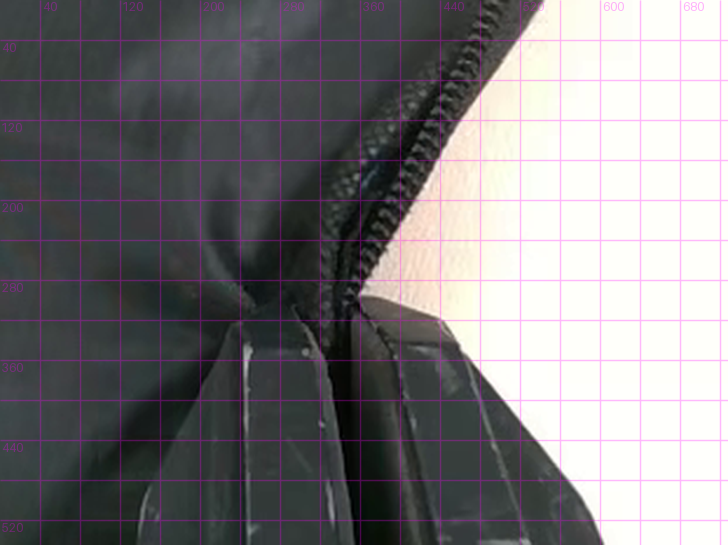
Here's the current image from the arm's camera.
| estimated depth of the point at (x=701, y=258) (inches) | 4.9 |
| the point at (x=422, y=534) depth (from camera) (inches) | 2.5 |
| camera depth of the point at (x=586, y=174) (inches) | 4.9 |
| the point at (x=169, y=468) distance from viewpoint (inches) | 2.7 |
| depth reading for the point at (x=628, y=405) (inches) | 4.5 |
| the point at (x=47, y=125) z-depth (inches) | 4.4 |
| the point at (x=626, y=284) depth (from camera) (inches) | 4.7 |
